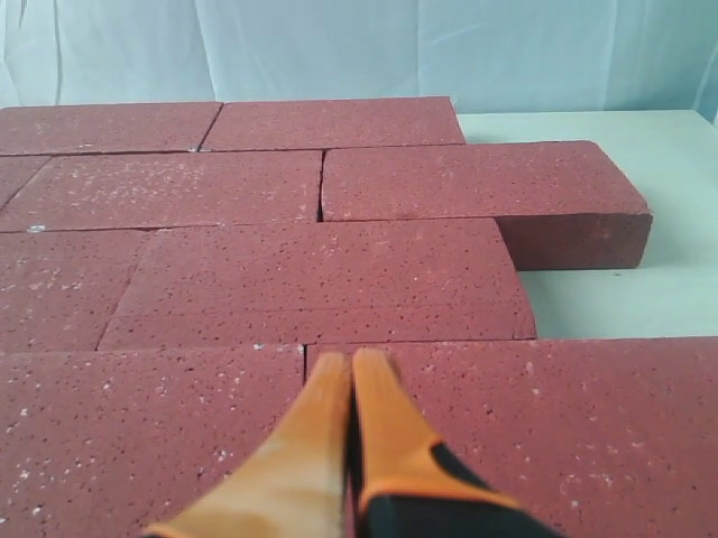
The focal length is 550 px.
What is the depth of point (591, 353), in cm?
28.6
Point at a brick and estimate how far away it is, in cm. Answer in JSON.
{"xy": [569, 212], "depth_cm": 39.4}
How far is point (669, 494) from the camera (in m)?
0.23
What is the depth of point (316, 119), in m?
0.54
